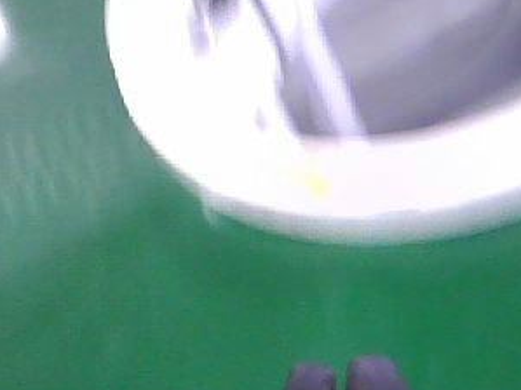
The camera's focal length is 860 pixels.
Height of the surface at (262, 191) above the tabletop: 36 millimetres
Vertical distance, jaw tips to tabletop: 353 millimetres
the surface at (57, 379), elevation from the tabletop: 0 millimetres
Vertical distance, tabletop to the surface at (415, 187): 36 millimetres
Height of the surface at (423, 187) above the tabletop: 36 millimetres
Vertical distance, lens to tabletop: 462 millimetres
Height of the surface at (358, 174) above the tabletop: 37 millimetres
